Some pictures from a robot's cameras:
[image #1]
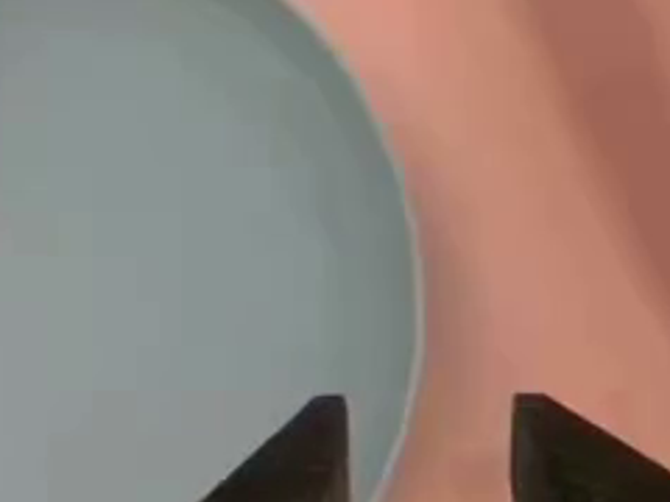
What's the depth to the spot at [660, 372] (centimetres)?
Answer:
About 21.6 centimeters from the camera.
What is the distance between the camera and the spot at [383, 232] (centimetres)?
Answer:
Somewhere near 20.1 centimeters.
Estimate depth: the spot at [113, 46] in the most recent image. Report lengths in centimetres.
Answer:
The camera is 21.5 centimeters from the spot at [113, 46] in the most recent image.
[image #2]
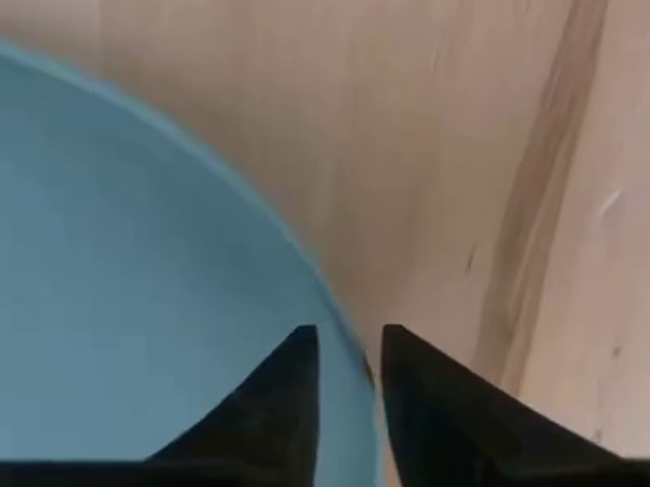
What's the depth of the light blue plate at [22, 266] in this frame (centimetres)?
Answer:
11.4 centimeters or so.
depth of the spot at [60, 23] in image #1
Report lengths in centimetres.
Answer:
The spot at [60, 23] in image #1 sits about 21.4 centimeters away.
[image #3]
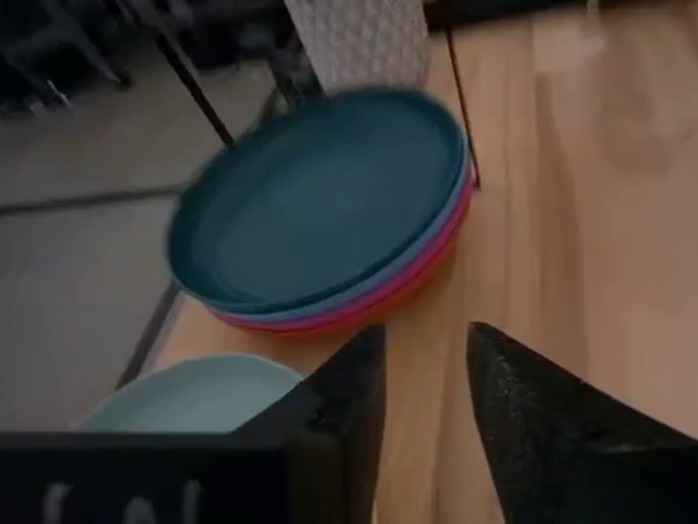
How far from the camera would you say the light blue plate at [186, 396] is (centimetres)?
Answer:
It's 26.3 centimeters away.
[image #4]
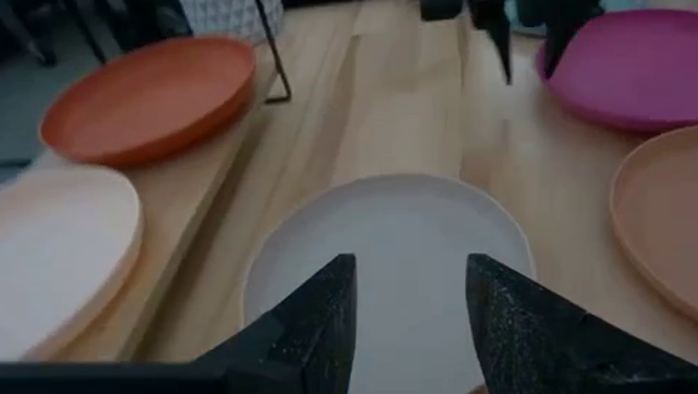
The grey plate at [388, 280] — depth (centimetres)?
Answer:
It's 30.6 centimeters away.
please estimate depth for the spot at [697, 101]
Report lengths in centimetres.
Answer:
The spot at [697, 101] sits about 36.2 centimeters away.
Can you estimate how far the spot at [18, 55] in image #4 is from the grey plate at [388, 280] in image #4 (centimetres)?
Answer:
About 406.1 centimeters apart.
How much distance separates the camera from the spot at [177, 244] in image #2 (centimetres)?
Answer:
Depth: 11.1 centimeters.
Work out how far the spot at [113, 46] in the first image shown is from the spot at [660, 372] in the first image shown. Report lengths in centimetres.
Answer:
Close to 15.1 centimeters.
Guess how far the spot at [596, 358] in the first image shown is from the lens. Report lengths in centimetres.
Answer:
The spot at [596, 358] in the first image shown sits about 22.0 centimeters away.
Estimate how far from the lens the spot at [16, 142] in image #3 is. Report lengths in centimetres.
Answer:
Somewhere near 319.1 centimeters.
